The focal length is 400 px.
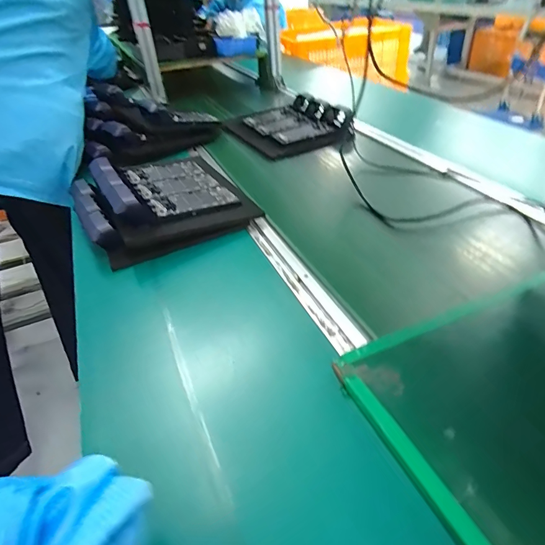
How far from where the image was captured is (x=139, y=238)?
63.8 centimetres

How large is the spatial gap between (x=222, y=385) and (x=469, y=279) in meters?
0.560

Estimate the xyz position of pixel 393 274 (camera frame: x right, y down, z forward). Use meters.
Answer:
(0.235, 0.003, 0.779)

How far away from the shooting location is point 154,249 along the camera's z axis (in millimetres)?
661

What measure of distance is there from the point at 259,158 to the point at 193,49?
0.617 m

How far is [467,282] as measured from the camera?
76.2 cm

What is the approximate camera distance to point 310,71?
212.0 centimetres

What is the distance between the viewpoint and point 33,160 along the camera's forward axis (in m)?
0.763

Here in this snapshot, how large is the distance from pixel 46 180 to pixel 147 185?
0.686 ft

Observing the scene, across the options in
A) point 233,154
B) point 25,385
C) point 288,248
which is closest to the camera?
point 288,248

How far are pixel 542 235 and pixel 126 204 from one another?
709 millimetres

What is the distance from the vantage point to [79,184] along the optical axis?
797 mm

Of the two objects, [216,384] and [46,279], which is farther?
[46,279]

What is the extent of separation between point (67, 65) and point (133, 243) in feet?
1.517

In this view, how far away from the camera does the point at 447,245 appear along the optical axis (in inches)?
29.69

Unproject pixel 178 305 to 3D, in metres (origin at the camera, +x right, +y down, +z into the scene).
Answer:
(-0.186, 0.064, 0.794)

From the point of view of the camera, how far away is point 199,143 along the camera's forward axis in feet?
3.648

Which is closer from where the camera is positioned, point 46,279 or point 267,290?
point 267,290

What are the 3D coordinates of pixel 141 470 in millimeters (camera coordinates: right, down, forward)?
(-285, 431, 873)

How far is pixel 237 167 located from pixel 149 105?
1.045 feet

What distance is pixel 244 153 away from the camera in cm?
119.6

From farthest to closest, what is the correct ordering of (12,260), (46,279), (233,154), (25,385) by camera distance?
(12,260)
(25,385)
(233,154)
(46,279)

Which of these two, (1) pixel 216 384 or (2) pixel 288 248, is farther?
(1) pixel 216 384
